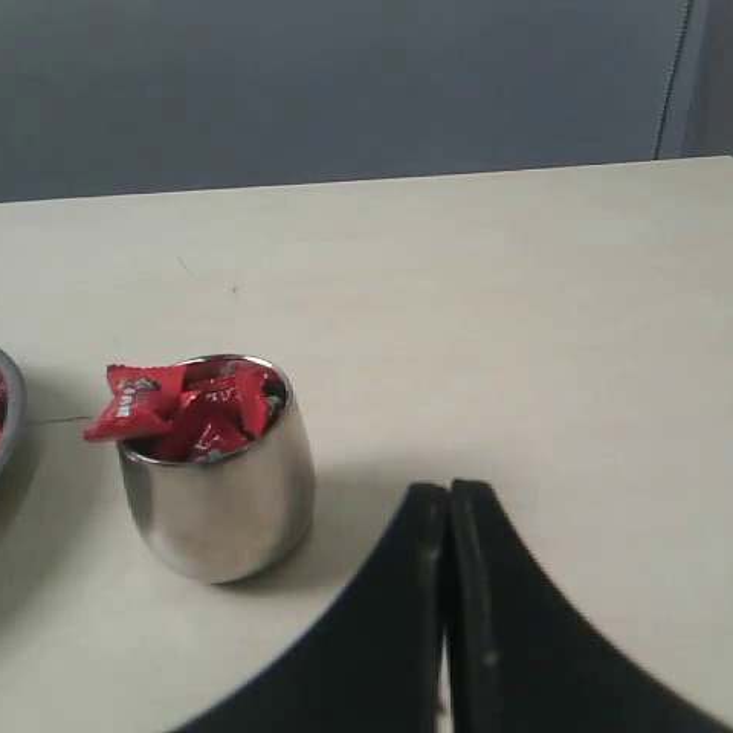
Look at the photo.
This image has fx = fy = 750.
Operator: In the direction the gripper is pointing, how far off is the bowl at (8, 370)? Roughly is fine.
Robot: 25 centimeters.
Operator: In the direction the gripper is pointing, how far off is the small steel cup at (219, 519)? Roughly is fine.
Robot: 14 centimeters.
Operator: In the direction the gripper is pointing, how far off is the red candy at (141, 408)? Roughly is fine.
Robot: 15 centimeters.
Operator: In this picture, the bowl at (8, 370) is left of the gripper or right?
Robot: Confirmed: left.
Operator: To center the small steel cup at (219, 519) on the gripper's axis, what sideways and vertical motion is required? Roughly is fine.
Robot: Move 9 centimeters left and 9 centimeters down.
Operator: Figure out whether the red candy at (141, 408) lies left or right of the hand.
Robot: My answer: left.
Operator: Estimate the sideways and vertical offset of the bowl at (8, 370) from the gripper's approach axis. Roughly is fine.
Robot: Shift 22 centimeters left and 8 centimeters down.
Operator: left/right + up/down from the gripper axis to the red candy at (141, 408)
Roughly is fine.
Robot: Move 11 centimeters left and 5 centimeters down.
